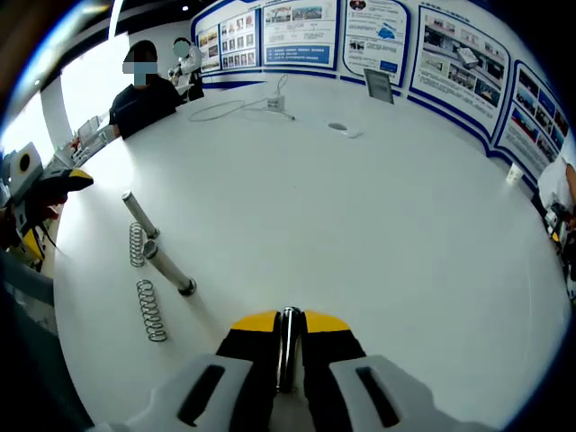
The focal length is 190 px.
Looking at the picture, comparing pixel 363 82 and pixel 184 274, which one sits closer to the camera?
pixel 184 274

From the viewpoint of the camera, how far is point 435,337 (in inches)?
3.88

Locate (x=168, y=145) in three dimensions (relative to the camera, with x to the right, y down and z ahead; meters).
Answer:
(-0.251, -0.158, 0.307)

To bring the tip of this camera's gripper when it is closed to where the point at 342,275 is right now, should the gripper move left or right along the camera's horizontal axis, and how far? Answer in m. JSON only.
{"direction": "right", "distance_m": 0.036}

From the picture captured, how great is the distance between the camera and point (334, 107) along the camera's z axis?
1.519ft

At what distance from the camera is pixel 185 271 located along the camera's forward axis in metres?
0.14

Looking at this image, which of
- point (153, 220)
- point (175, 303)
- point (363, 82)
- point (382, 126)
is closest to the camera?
point (175, 303)

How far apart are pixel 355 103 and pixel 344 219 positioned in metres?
0.57

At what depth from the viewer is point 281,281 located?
0.14 meters

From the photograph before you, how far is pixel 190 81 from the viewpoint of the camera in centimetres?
154.2

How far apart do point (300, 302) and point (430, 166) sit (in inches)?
13.08

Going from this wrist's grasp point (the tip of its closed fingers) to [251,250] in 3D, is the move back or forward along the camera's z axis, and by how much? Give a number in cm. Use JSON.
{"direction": "forward", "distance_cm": 3.0}

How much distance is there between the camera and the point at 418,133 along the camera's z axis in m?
0.40

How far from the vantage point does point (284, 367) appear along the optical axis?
86 mm

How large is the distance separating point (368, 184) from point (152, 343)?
0.28 metres

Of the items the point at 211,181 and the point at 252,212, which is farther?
the point at 211,181

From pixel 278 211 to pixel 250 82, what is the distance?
10.445 feet

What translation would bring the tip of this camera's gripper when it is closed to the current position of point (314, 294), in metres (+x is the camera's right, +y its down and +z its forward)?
(0.013, -0.009, 0.006)

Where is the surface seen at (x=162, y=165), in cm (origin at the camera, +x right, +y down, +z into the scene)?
(-21.6, -9.6, 25.4)

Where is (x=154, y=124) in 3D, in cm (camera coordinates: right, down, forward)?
(-46.0, -32.8, 45.0)

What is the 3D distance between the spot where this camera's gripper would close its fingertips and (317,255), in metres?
0.05

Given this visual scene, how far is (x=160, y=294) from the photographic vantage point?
0.12 metres

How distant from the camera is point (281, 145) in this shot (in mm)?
281

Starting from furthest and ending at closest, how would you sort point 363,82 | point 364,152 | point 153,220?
point 363,82 → point 364,152 → point 153,220

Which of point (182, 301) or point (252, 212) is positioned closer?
point (182, 301)

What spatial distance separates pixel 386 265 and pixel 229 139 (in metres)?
0.30

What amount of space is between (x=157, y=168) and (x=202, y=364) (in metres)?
0.31
